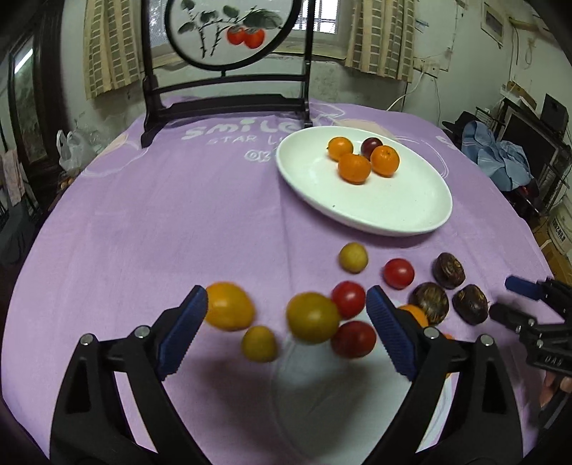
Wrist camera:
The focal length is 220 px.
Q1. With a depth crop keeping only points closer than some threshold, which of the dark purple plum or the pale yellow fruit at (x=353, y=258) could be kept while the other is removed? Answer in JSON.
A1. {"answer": "the pale yellow fruit"}

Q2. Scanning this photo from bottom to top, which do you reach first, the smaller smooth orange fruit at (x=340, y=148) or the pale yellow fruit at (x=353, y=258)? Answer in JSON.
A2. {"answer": "the pale yellow fruit"}

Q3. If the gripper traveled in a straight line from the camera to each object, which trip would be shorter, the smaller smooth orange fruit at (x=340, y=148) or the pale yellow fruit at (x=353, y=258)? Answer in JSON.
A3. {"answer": "the pale yellow fruit"}

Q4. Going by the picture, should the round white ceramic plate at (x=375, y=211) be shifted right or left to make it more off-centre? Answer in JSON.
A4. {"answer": "right"}

